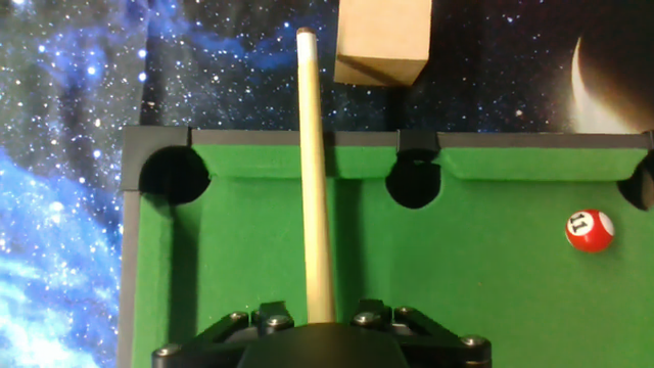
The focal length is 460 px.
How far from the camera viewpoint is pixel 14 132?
0.34 m

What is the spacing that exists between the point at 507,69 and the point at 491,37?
27mm

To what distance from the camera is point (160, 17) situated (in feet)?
1.14

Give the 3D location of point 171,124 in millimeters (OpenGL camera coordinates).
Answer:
(-118, 41, -342)

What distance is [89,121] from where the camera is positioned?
1.119ft

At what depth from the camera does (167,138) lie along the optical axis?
0.882 ft

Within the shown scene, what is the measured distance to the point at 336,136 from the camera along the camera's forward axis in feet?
0.90

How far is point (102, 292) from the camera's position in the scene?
1.090 feet

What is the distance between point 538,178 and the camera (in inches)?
10.81

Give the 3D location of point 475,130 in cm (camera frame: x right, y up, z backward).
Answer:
(10.9, 3.7, -34.6)

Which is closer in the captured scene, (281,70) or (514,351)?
(514,351)

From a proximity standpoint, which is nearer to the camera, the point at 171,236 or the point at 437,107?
the point at 171,236

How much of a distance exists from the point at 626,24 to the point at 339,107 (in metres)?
0.23

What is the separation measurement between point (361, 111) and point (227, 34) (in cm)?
11.6

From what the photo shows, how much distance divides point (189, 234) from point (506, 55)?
0.26 metres

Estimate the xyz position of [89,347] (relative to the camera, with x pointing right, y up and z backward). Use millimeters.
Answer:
(-171, -119, -329)

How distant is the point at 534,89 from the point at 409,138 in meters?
0.14

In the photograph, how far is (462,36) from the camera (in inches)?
13.81

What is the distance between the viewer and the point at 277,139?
10.68 inches

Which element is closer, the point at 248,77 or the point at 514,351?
the point at 514,351

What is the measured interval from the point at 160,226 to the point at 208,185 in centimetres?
4.3
